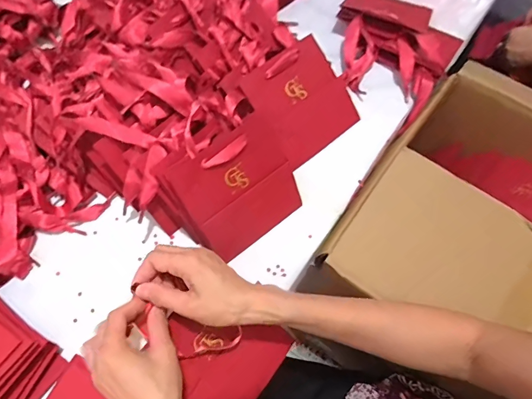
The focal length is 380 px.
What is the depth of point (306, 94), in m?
0.532
